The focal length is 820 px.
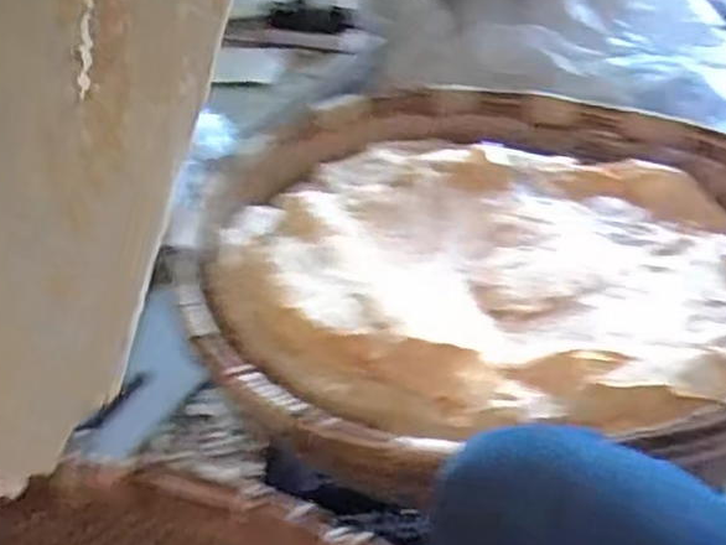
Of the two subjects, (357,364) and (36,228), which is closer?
(36,228)

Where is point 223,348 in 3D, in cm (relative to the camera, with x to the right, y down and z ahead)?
(-11.8, 6.4, 70.5)

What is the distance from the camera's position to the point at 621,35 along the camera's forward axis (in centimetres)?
196.6

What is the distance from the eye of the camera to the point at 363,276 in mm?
799

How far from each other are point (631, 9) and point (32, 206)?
1909 millimetres

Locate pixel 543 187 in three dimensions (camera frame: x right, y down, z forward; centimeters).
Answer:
(22.2, -10.4, 99.2)

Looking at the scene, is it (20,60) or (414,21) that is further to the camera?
(414,21)

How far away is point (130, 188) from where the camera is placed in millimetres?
373

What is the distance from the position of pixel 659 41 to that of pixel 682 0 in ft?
0.373

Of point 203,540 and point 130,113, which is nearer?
point 130,113

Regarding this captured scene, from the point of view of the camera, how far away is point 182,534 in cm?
61.8

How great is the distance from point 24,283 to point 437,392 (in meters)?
0.367

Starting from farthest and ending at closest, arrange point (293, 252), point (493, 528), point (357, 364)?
1. point (293, 252)
2. point (357, 364)
3. point (493, 528)

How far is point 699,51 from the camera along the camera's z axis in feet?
6.289

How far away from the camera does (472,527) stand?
54.0cm

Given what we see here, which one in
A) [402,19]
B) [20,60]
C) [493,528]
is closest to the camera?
[20,60]

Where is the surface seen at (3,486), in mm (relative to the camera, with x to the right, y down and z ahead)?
(-171, 102, 405)

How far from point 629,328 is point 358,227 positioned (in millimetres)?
309

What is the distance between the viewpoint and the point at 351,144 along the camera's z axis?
108.4cm

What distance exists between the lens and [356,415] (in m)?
0.661

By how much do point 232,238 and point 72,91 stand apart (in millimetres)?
508

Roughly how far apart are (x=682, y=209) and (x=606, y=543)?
54.2 centimetres

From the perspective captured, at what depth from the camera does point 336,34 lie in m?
1.405
